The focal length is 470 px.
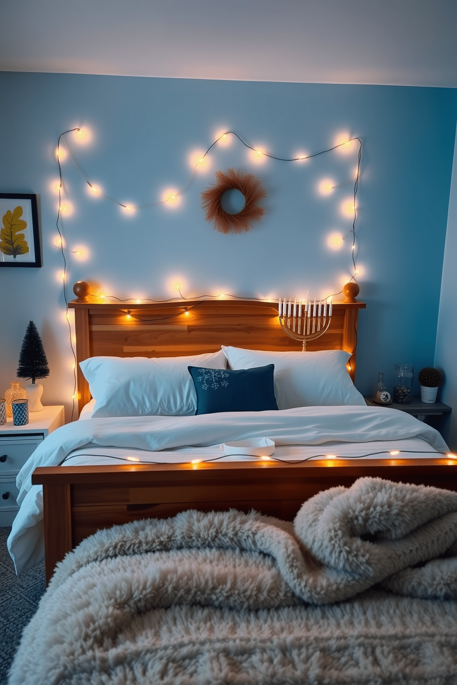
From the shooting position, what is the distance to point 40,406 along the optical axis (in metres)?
2.80

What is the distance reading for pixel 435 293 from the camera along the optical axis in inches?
123

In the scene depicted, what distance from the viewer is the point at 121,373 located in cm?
250

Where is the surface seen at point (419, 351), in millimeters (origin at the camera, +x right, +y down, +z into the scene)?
(1283, 63, 3168)

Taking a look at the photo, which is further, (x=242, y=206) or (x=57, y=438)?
(x=242, y=206)

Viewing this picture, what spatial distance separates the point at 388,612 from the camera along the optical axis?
1066 millimetres

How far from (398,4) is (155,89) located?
140 centimetres

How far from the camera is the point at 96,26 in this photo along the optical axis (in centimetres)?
219

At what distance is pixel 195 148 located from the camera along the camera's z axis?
9.36 ft

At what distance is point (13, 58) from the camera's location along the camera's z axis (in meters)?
2.53

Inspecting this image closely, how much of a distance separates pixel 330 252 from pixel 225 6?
4.86ft

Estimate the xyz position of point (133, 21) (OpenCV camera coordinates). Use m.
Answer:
(-0.43, -1.46, 2.15)

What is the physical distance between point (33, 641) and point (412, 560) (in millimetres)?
907

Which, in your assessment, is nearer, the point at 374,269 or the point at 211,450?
the point at 211,450

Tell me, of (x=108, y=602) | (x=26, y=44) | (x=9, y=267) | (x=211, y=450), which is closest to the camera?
(x=108, y=602)

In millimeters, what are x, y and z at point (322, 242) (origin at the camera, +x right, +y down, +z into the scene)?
(601, -636, 3010)

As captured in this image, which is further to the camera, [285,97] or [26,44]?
[285,97]

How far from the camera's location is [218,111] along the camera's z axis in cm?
283

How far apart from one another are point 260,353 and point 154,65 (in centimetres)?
171

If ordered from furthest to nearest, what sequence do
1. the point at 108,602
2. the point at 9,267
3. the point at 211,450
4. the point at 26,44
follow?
the point at 9,267
the point at 26,44
the point at 211,450
the point at 108,602

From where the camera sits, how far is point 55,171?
2785 millimetres

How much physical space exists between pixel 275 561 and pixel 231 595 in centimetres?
17

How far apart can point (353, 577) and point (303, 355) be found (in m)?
1.70
